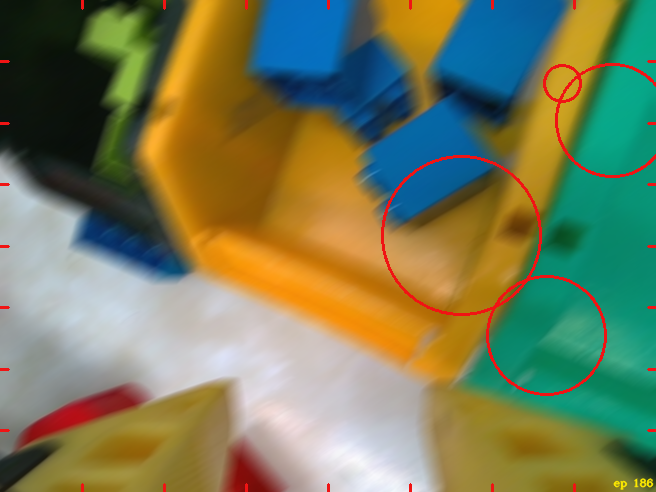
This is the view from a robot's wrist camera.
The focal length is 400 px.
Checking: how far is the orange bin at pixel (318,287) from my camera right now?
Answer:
about 15 cm
